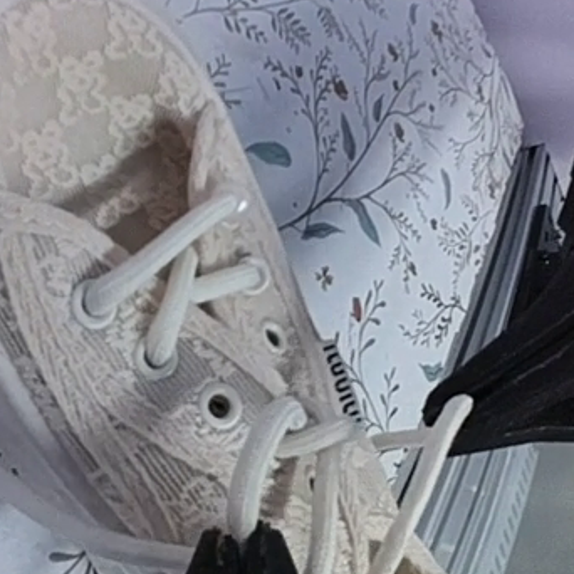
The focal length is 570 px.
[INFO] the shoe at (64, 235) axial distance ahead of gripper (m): 0.028
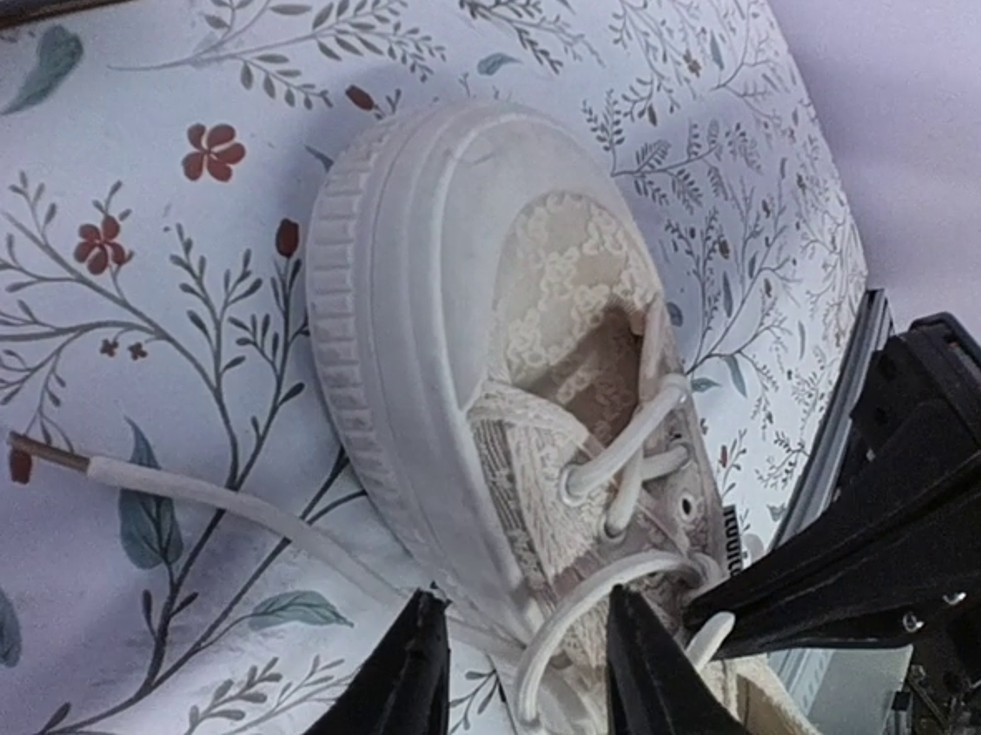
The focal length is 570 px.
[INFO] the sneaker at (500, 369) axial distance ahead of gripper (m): 0.035
